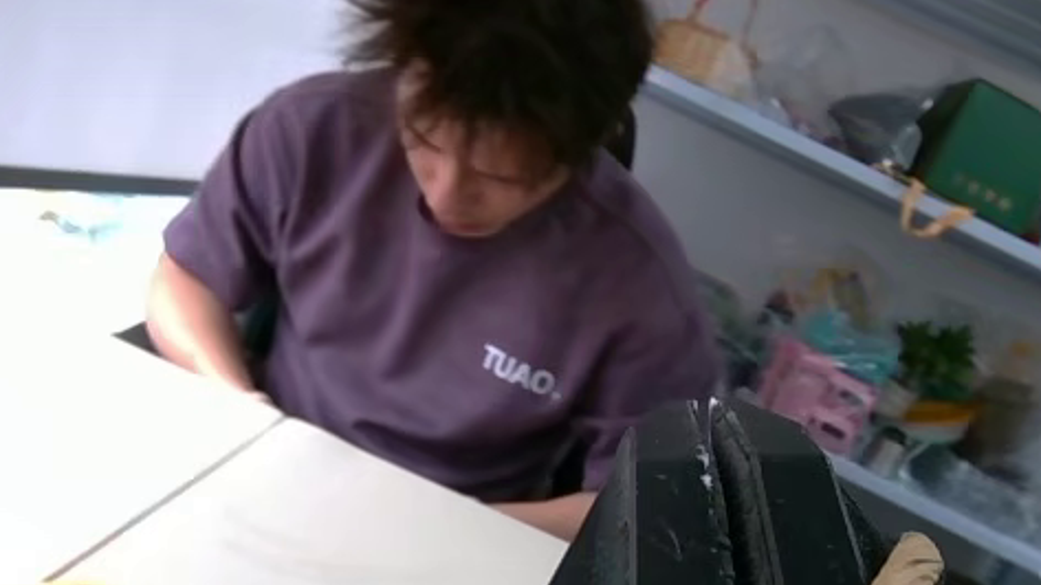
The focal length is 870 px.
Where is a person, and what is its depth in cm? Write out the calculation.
Location: (454, 289)
Endpoints: (279, 90), (694, 283)
Apparent size = √((694 - 279)² + (283 - 90)²) = 458 px
Real size ≈ 45.0 cm
Depth = focal length · real size / apparent size = 870 · 45.0 / 458 = 85.5 cm
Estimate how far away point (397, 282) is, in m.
0.86
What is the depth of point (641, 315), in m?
0.84
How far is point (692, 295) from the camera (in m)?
0.88
